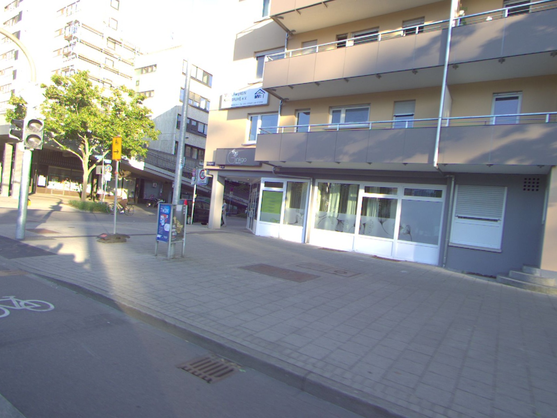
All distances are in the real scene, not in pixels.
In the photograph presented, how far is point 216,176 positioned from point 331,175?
6362mm

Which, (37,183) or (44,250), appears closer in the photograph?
(44,250)

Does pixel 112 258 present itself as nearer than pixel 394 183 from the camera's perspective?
Yes

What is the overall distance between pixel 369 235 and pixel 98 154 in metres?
27.3

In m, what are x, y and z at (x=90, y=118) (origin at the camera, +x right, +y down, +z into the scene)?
(-13.26, -6.14, 24.82)

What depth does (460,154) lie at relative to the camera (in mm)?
9481

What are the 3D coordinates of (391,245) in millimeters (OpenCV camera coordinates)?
(4065, 1267, 12189)

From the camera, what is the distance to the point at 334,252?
1213 centimetres

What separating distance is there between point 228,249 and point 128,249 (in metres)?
2.83

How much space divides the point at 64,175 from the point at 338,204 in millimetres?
43469

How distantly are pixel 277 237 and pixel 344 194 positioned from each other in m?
3.43

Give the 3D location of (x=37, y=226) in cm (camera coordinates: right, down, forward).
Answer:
(-855, 62, 1245)

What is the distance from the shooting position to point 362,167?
12.3 meters

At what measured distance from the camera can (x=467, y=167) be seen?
32.8 ft

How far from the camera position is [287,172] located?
14.6 metres

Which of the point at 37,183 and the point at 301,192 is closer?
the point at 301,192

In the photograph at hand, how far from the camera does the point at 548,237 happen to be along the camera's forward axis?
8.37 m

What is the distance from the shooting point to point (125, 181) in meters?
45.4

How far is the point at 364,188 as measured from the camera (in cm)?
1289

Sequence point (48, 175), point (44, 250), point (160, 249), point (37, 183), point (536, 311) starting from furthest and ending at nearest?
point (48, 175) → point (37, 183) → point (160, 249) → point (44, 250) → point (536, 311)

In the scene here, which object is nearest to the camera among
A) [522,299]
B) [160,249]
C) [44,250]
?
[522,299]

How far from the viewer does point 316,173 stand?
1390cm

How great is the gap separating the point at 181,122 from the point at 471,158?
7671mm
